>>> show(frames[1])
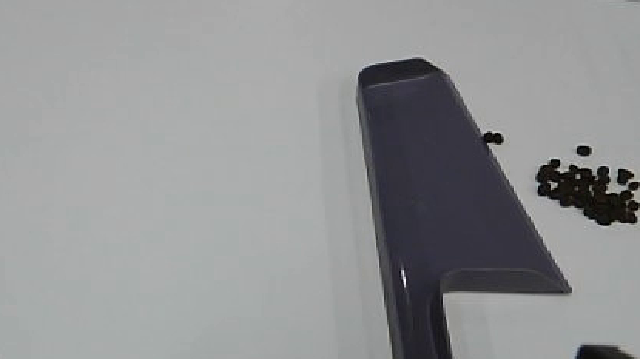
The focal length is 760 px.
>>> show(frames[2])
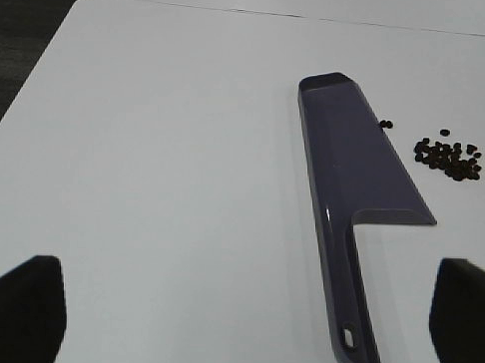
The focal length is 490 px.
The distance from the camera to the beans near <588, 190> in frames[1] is 49 cm.
